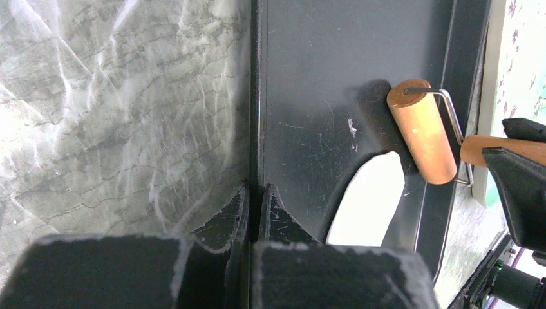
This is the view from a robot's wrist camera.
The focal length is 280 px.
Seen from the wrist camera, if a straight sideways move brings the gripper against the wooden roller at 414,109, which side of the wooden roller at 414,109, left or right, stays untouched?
Right
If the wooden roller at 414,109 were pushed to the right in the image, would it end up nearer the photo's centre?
No
